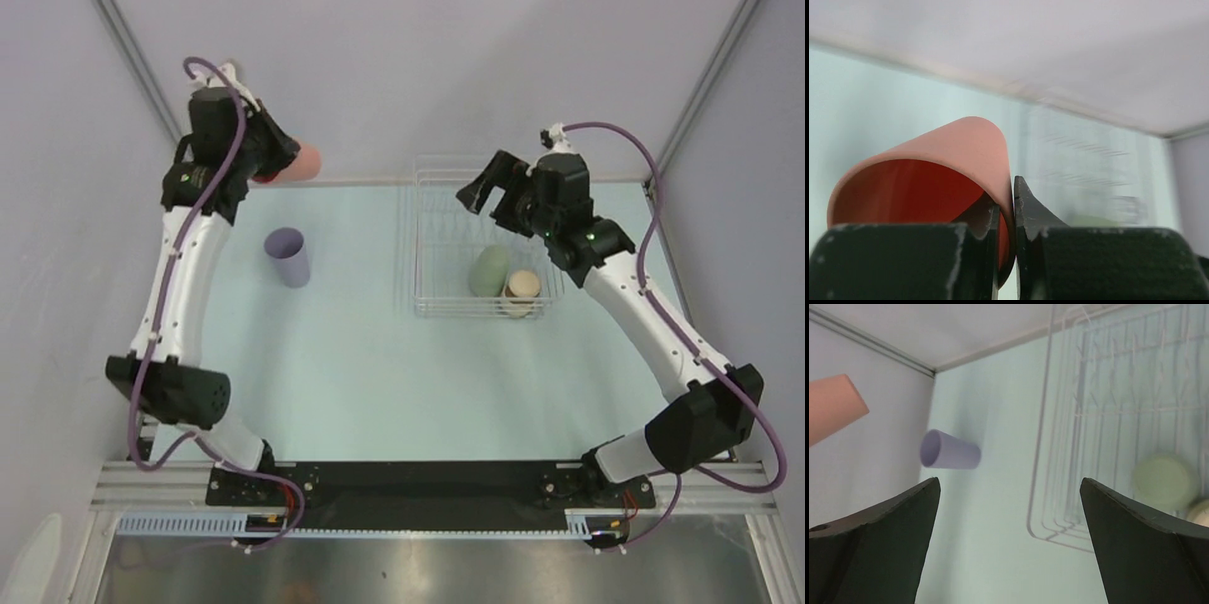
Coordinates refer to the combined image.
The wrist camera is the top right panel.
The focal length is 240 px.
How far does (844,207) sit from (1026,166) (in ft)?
1.681

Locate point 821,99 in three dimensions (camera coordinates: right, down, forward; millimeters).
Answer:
(-345, -95, 440)

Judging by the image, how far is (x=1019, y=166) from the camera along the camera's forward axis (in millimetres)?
601

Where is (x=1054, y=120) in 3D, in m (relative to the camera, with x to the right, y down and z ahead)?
(0.122, -0.088, 0.691)

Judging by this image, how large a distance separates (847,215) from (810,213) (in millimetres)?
382

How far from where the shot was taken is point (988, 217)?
0.084 meters

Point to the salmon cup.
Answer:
(953,150)

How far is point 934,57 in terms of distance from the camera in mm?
507

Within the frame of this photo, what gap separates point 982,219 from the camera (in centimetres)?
8.3

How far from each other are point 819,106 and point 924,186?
0.406 meters

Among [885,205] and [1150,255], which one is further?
[885,205]

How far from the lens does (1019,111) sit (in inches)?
25.28

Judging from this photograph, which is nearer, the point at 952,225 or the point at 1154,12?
the point at 952,225

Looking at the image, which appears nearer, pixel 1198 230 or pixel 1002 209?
pixel 1002 209

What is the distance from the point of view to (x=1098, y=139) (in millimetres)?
757

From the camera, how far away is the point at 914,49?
0.482m

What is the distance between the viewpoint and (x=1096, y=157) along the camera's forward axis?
2.396 ft

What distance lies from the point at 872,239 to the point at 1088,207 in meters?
0.691
